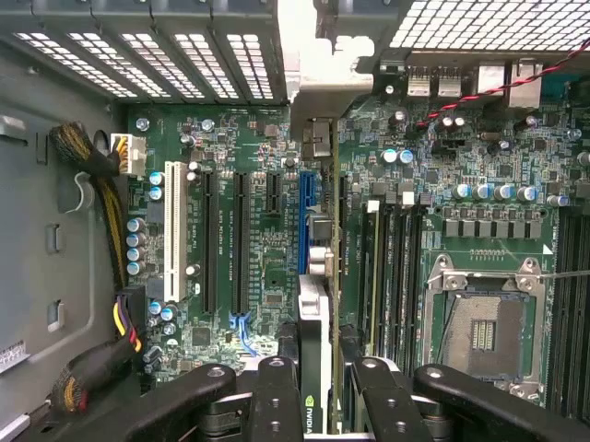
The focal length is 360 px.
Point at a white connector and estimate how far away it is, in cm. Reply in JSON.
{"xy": [171, 230], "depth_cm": 22.1}
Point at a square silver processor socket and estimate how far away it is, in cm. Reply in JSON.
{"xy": [483, 331], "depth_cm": 23.3}
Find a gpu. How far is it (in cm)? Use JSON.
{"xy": [313, 312], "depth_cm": 13.7}
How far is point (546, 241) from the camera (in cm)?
23.0
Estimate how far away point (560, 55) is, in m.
0.19
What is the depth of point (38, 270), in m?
0.17
